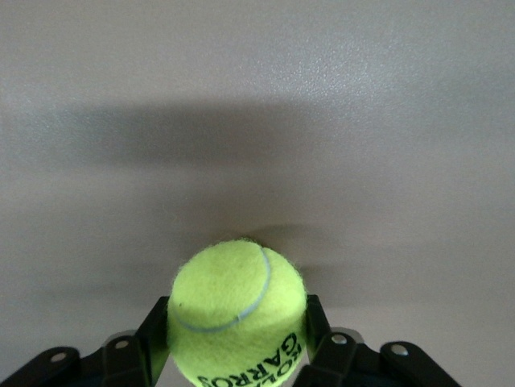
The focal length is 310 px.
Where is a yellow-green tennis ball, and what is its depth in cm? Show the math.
Location: (236, 304)
Edge pixels: (168, 313), (304, 313)
Apparent size = 304 − 168 = 136 px
Real size ≈ 5.8 cm
Depth = focal length × real size / apparent size = 310 × 5.8 / 136 = 13.2 cm
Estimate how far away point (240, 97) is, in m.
0.147
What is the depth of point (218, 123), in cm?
15.1
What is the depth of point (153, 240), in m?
0.168
